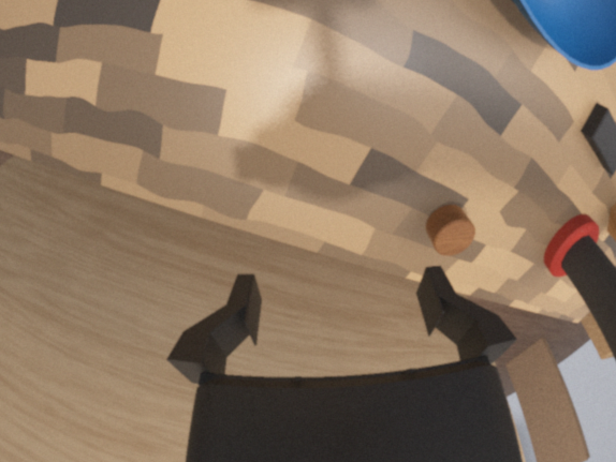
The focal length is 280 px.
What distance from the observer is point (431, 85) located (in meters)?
0.154

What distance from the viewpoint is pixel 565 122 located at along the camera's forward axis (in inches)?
6.10

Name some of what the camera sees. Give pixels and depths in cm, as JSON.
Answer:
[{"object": "block", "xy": [604, 138], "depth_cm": 13.9}, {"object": "cylinder", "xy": [450, 229], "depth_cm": 19.9}]

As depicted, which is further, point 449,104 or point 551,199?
point 551,199

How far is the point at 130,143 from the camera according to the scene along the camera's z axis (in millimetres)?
176

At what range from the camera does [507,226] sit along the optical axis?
0.743ft

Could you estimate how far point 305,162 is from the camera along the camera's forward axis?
0.191m

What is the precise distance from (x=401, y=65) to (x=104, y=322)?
494mm

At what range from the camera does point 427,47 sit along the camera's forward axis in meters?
0.138

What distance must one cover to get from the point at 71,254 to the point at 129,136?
1.295ft

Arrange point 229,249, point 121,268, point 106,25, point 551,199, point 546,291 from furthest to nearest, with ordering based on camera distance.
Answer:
1. point 229,249
2. point 121,268
3. point 546,291
4. point 551,199
5. point 106,25

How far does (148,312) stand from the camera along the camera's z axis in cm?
39.3

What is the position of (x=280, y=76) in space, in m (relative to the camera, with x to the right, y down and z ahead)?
(-0.017, -0.096, 0.154)

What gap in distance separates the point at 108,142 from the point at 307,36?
0.167 m

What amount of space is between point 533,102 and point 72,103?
364mm

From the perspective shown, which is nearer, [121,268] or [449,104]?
[449,104]

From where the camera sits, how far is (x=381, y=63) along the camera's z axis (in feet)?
0.484

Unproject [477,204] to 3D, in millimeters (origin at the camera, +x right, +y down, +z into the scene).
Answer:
(147, -24, 211)
